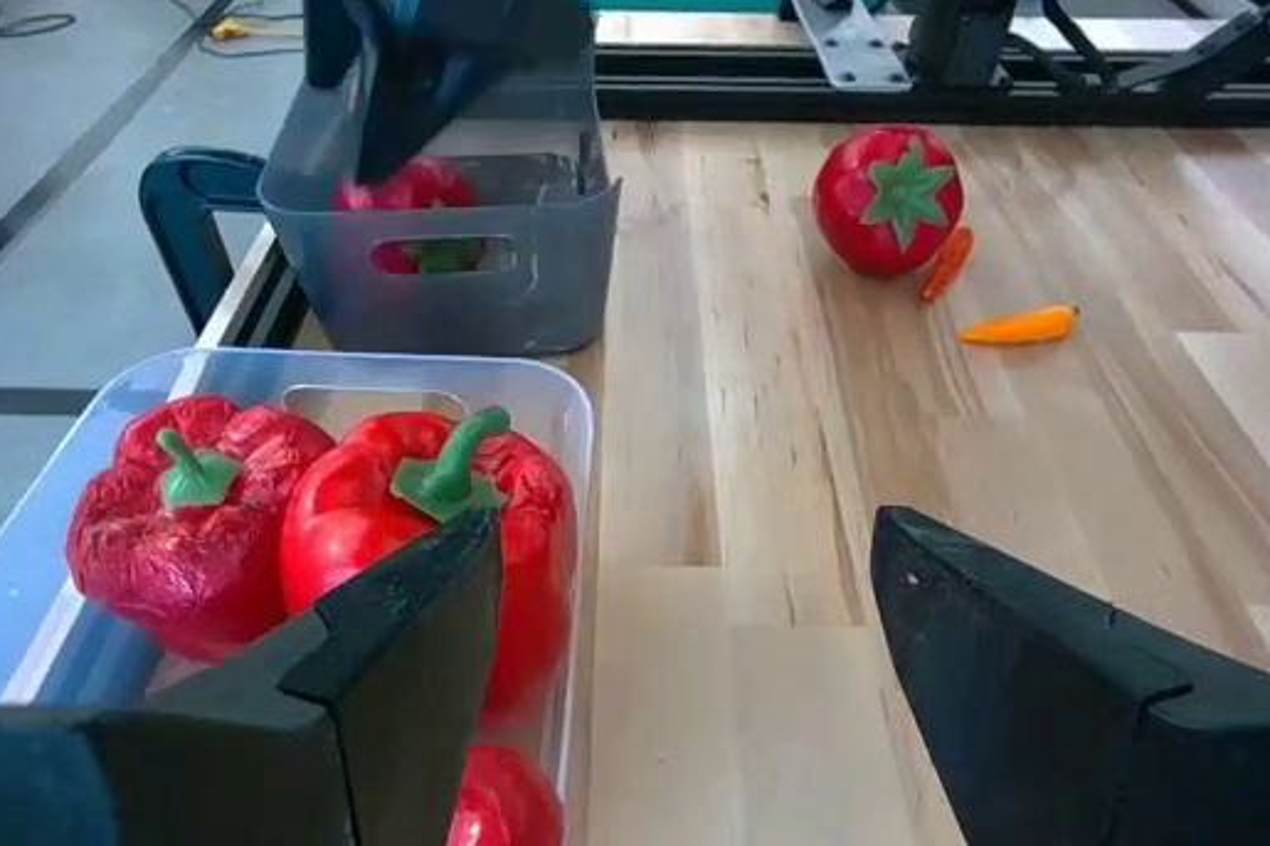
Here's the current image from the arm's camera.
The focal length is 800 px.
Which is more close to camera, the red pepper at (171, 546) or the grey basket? The red pepper.
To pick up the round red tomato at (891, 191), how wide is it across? 62 mm.
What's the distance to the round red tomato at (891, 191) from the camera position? 353 mm.
